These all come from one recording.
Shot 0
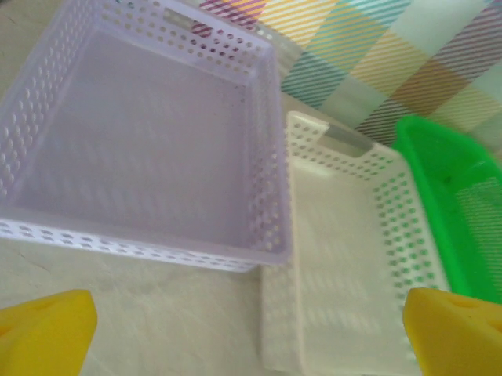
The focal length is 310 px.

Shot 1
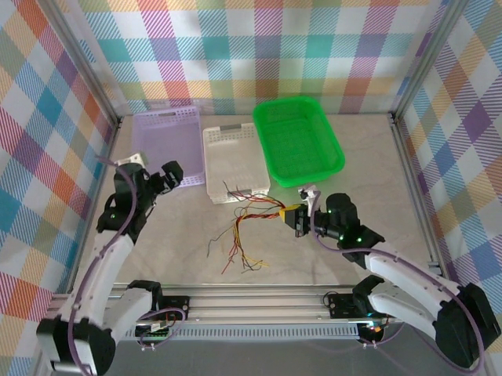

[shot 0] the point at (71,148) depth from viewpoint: 32.2 centimeters
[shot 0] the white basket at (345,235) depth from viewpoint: 43.1 centimeters
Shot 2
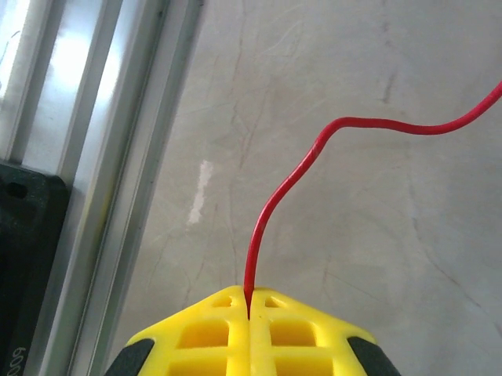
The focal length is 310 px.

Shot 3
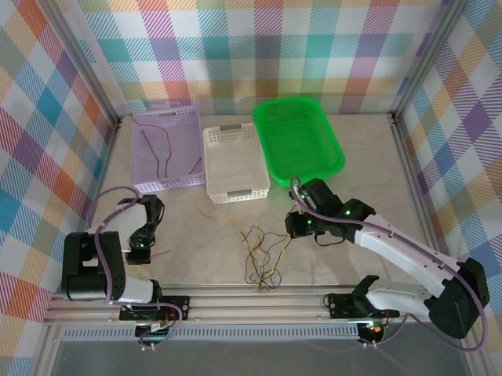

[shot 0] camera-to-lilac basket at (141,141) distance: 36.3 centimeters
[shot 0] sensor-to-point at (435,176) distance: 60.3 centimeters
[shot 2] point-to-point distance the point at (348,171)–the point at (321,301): 4.9 centimeters
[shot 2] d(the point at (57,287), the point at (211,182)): 8.6 centimeters
